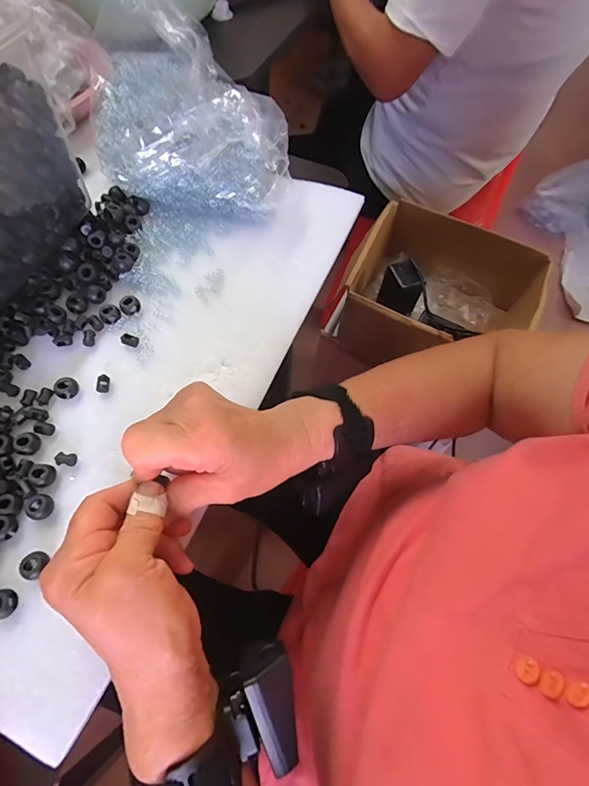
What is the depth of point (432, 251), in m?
0.616
